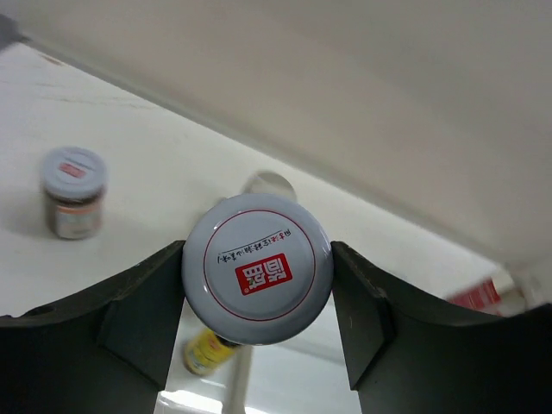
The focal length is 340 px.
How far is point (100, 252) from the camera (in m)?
0.40
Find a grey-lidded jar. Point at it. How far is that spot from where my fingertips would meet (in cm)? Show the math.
Where the fingertips would meet: pixel (258, 249), depth ≈ 14.9 cm
Grey-lidded jar: pixel (73, 172), depth ≈ 34.1 cm
Ahead = object depth − fingertip depth = 34.1 − 14.9 = 19.2 cm
Right of the fingertips ≈ -19.6 cm
Down from the fingertips ≈ -5.7 cm
Distance = √(ahead² + right² + down²) = √(19.2² + (-19.6)² + (-5.7)²) = 28.0 cm
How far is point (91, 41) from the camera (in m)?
0.57
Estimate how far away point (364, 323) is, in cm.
9.4
